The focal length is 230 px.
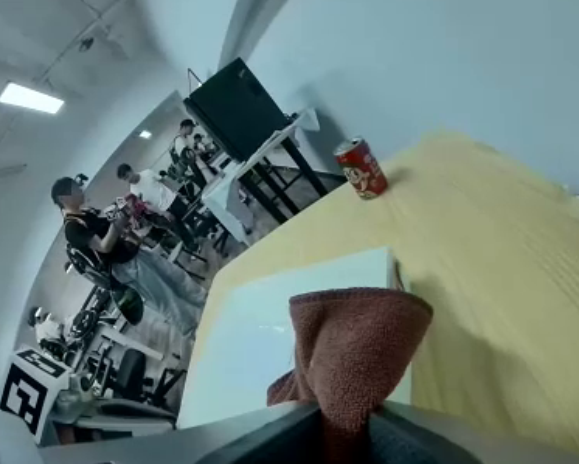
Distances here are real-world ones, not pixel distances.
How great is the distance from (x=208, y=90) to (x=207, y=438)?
5.080 ft

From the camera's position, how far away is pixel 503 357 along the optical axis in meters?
0.10

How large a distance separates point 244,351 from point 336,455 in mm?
159

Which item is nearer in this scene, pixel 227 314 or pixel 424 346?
pixel 424 346

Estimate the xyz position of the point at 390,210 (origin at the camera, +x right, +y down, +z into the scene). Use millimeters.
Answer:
(138, -34, 310)

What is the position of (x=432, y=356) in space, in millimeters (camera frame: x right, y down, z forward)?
(110, 95, 144)

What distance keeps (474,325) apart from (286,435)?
165mm

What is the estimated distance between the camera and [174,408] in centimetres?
150.1

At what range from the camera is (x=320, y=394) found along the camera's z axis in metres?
0.08

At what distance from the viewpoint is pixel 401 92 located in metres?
0.93

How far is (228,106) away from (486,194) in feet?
4.67

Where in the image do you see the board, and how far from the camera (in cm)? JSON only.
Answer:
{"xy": [270, 332], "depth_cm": 20.4}

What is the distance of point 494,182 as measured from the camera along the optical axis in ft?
0.72

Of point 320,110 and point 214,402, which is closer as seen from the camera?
point 214,402

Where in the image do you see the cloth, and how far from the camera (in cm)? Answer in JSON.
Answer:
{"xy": [350, 342], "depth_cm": 9.0}

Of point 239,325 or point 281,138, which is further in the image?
point 281,138

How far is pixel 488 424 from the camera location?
8.3 cm

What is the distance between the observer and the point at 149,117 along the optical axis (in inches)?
158.97

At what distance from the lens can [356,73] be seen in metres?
1.08
